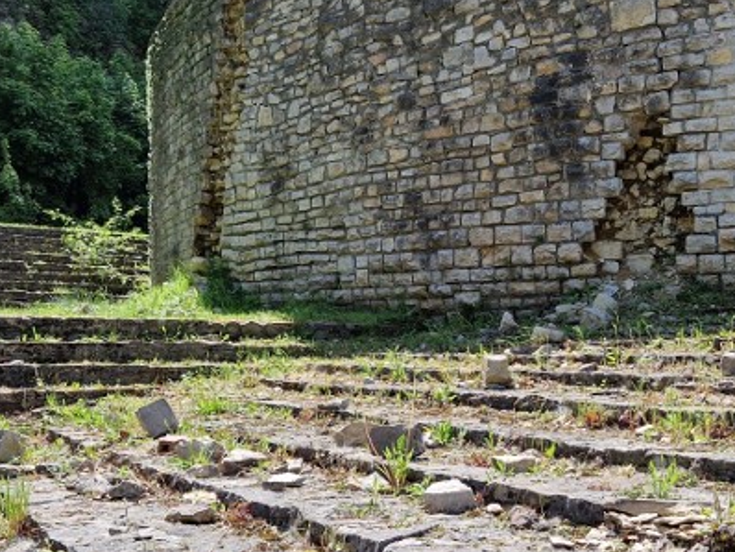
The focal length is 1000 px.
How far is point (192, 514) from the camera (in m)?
3.23
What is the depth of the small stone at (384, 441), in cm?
410.9
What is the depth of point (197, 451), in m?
4.32
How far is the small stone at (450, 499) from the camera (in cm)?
310.0
